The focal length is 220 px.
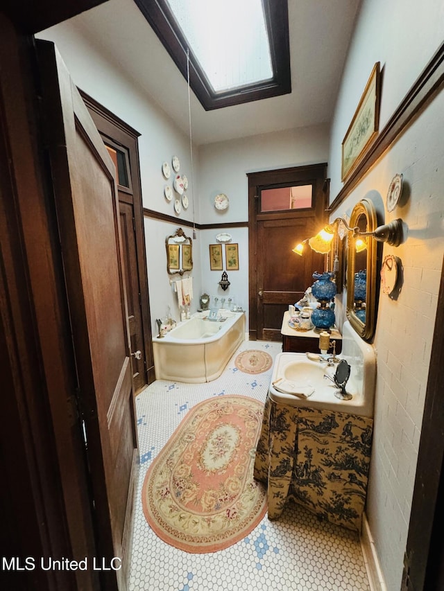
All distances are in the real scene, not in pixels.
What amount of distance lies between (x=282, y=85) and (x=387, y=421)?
3.30 meters

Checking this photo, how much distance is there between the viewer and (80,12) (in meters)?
0.51

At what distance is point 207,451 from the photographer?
175 centimetres

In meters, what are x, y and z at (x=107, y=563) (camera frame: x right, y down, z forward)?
(-0.42, 0.98, 0.81)

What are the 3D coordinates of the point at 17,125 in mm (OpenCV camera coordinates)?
(-472, -393, 516)

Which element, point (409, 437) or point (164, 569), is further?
point (164, 569)

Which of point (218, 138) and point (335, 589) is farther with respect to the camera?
point (218, 138)

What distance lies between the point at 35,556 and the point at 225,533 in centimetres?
100

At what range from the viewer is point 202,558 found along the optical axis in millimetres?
1136

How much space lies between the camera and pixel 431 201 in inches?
27.6

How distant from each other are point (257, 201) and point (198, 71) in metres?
1.79

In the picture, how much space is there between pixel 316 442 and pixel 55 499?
116 cm

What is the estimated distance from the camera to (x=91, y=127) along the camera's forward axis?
2.91 ft

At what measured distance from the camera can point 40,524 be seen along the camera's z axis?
617 millimetres

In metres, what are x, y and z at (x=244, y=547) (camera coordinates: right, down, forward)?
(0.12, 1.33, 1.17)

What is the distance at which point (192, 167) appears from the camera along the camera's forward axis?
3682 mm

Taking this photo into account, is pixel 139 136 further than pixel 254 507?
Yes

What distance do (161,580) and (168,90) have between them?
4018mm

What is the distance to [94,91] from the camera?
76.4 inches

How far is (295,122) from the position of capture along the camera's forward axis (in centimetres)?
324

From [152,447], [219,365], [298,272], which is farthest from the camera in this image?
[298,272]

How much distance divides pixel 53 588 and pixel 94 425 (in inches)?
17.5

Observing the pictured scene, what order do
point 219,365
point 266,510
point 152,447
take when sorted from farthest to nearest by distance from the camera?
point 219,365
point 152,447
point 266,510
